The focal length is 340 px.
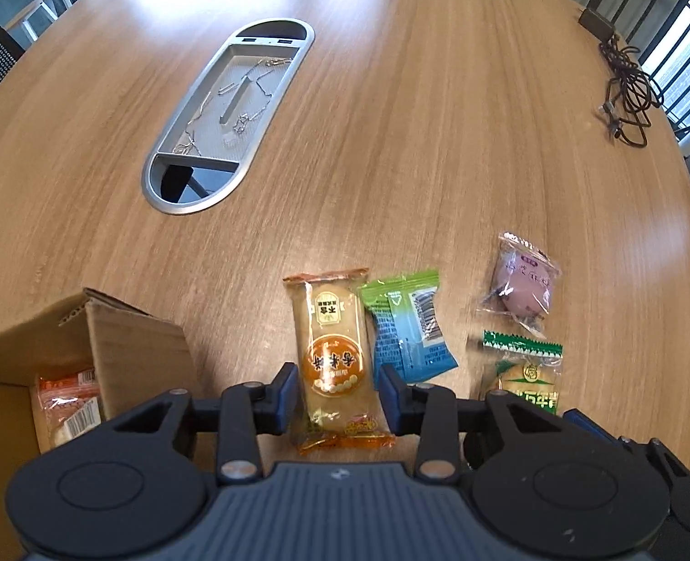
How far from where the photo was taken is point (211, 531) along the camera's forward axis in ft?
0.133

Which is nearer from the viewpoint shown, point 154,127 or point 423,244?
point 423,244

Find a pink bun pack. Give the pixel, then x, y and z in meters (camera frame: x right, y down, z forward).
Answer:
[522,281], at (0.109, 0.000, 0.188)

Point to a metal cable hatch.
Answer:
(228,117)

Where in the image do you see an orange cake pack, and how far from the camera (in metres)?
(335,350), 0.170 metres

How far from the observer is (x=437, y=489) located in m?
0.053

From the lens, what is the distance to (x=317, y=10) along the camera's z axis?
0.296m

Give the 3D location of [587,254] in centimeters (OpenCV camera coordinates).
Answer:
(19.6, -2.3, 22.3)

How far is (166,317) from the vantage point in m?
0.194

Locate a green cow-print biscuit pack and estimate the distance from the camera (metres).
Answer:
(527, 377), 0.179 metres

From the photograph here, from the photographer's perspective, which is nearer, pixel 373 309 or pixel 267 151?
pixel 373 309

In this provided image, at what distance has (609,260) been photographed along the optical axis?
0.733 ft

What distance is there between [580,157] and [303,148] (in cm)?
25.7

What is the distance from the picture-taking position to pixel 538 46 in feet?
1.012

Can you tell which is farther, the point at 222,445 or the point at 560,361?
the point at 560,361

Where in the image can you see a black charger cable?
[625,104]

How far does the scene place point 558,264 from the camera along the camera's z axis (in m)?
0.219

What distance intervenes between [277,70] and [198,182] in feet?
0.434

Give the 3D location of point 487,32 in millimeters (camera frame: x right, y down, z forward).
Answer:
(173, -302, 304)

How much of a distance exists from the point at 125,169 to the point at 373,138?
20.1cm

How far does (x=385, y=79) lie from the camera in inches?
10.27

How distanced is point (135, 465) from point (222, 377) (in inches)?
5.43

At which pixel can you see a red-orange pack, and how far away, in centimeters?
(67, 404), 13.7 centimeters
